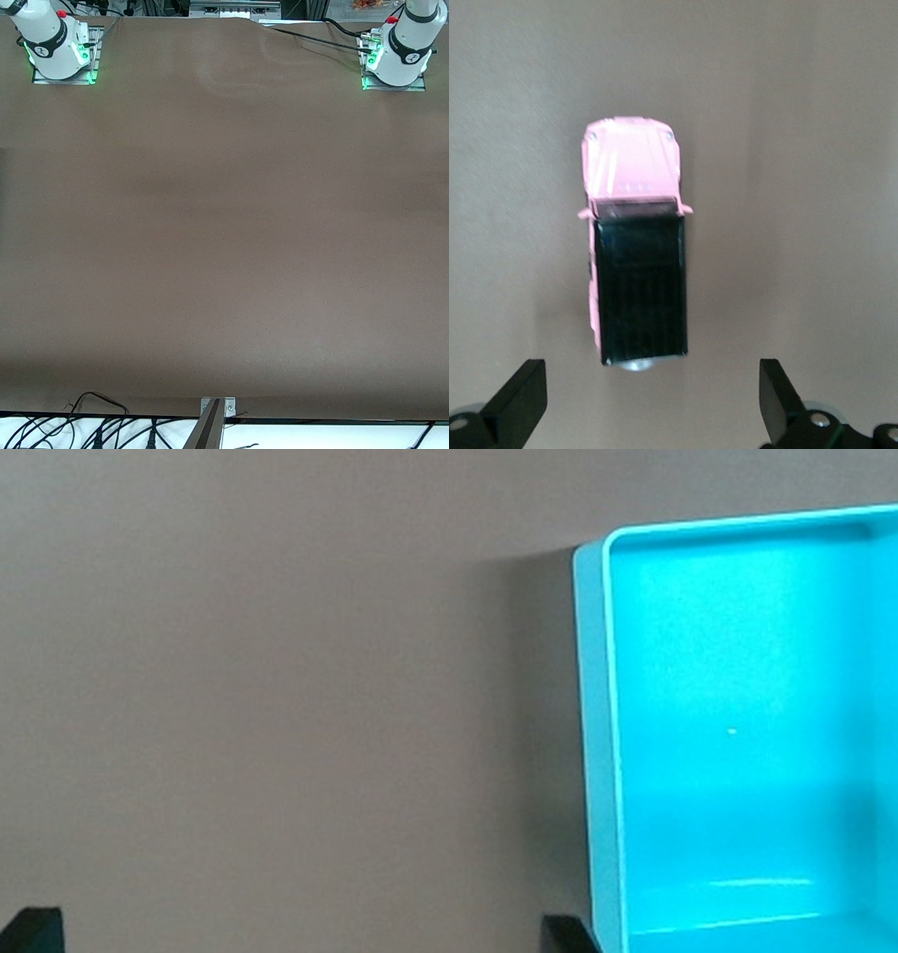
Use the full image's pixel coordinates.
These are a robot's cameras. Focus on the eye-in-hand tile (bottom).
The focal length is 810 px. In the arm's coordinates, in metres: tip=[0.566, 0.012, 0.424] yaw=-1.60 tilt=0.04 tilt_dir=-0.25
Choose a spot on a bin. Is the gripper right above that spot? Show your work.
Bin: at (593, 759)
Going straight down, the gripper lands at: (338, 672)
Error right in the image ≈ 0.177 m
Error up in the image ≈ -0.061 m
Image right, in the arm's axes = (cos(yaw), sin(yaw)) = (cos(-1.60), sin(-1.60)) = (-0.029, -1.000)
Image up, in the arm's axes = (-sin(yaw), cos(yaw)) = (1.000, -0.029)
Move = error right × image right + error up × image up = 0.177 × (-0.029, -1.000) + (-0.061) × (1.000, -0.029) = (-0.066, -0.175) m
New position = tip + move = (0.566, 0.012) + (-0.066, -0.175) = (0.500, -0.163) m
Distance to move = √((-0.066)² + (-0.175)²) = 0.187 m
Lined up (within 0.02 m)? 0.187 ≥ 0.02, so no
